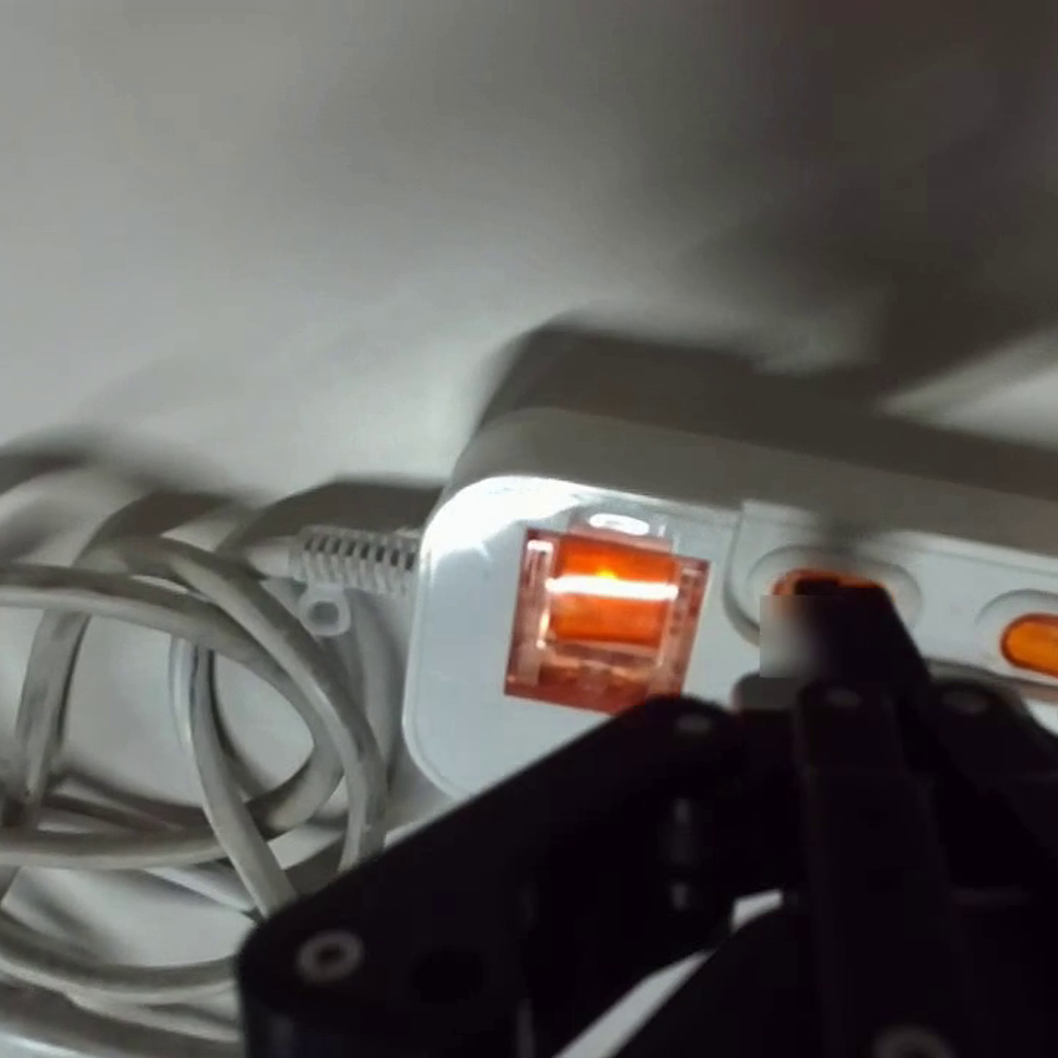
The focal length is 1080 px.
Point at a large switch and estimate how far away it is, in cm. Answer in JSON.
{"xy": [609, 617], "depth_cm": 19.0}
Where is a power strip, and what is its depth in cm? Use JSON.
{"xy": [954, 517], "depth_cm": 19.3}
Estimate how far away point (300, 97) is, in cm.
19.3
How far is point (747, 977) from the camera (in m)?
0.09
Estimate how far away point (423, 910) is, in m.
0.09
